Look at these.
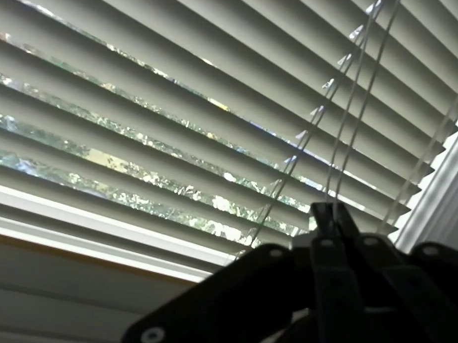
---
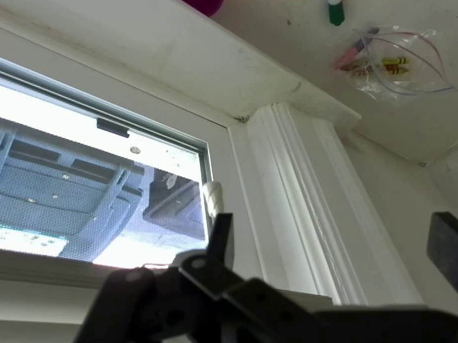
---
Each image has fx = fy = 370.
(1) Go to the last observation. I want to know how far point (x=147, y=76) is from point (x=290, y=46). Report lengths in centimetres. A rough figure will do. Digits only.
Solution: 19
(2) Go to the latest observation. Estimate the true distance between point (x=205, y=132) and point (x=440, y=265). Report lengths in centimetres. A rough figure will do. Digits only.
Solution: 28
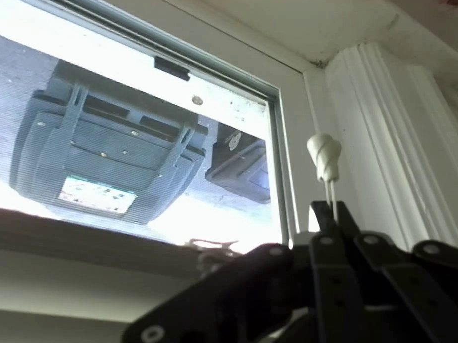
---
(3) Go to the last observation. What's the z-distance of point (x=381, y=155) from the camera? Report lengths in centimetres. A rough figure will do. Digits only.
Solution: 26
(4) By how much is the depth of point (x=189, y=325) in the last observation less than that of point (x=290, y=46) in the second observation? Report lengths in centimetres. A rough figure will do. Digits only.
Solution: 37
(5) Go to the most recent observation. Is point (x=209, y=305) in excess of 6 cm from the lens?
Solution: Yes.
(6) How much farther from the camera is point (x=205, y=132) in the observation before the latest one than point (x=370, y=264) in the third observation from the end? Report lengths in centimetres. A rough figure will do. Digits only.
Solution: 28
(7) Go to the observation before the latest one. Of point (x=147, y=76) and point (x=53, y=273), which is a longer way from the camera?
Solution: point (x=147, y=76)
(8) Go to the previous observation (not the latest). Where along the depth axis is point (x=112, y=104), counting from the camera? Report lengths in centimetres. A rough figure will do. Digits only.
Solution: 34
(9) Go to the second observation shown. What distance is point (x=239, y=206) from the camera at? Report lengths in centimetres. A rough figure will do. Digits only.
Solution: 34
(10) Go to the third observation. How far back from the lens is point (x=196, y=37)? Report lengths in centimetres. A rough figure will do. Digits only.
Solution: 29
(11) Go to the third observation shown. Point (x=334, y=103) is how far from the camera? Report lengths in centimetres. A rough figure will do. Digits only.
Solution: 33
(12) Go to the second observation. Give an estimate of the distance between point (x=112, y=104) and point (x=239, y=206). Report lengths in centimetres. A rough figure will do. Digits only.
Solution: 15
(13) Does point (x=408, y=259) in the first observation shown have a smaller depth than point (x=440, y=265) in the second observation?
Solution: Yes.
